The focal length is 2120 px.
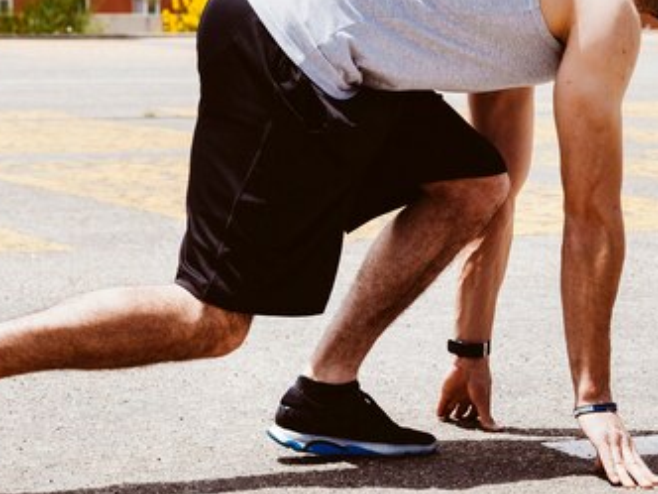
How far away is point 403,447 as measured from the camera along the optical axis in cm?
466

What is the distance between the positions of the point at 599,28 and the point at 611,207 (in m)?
0.39

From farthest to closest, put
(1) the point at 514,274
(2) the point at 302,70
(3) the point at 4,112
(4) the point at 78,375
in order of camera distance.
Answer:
(3) the point at 4,112, (1) the point at 514,274, (4) the point at 78,375, (2) the point at 302,70

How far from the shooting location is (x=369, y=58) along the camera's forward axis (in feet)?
14.1

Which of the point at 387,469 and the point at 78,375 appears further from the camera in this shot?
the point at 78,375

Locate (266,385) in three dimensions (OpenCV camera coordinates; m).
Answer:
(-0.16, 0.36, 5.59)

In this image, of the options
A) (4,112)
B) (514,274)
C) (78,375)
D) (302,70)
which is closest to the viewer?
(302,70)

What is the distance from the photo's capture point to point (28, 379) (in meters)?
5.62

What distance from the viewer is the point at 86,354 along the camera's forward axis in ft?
14.1

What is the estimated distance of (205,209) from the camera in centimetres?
429

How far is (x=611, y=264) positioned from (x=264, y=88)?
2.65 ft

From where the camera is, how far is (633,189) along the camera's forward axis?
10657 mm

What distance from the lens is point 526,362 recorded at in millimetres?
5910

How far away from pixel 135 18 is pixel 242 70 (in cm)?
6306

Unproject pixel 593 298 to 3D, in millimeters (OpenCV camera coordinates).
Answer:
(550, 107, 4400)

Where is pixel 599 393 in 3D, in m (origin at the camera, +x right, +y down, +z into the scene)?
(0.57, 0.31, 4.42)

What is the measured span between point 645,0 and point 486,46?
383 mm

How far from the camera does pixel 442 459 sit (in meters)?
4.69

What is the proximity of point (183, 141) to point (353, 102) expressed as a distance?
950cm

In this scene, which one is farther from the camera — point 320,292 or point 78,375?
point 78,375

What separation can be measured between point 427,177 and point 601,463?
714 millimetres

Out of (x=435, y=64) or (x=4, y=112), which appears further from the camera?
(x=4, y=112)

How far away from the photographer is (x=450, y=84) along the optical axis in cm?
434
